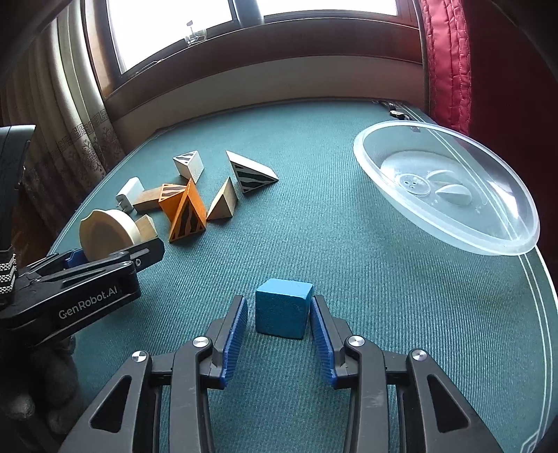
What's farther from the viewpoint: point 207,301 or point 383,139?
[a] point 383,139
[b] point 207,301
[a] point 383,139
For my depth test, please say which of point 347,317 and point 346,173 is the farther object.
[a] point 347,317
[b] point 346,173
[b] point 346,173
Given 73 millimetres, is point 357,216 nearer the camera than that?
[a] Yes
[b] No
[b] No
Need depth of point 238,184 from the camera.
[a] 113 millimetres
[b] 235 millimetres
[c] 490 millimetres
[b] 235 millimetres
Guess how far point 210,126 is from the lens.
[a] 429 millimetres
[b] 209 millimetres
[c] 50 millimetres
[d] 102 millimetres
[a] 429 millimetres
